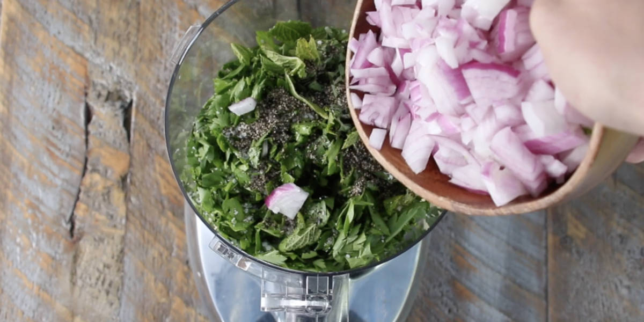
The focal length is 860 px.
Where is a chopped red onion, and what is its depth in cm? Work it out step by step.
Position in the image: (286, 199)
Edges: (266, 205), (308, 195)
Span in pixels = √((308 − 266)² + (205 − 195)²) = 43 px
Physical span ≈ 2.6 cm
Depth = focal length × physical span ÷ span in pixels = 860 × 2.6 ÷ 43 = 52.0 cm
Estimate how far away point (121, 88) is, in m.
0.679
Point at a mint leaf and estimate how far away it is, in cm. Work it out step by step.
Position in the image: (302, 99)
Edges: (284, 75), (326, 118)
Span in pixels = √((326 − 284)² + (118 − 75)²) = 60 px
Physical span ≈ 3.7 cm
Depth = focal length × physical span ÷ span in pixels = 860 × 3.7 ÷ 60 = 53.0 cm
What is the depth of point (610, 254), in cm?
67.0
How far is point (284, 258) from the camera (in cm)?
53.8
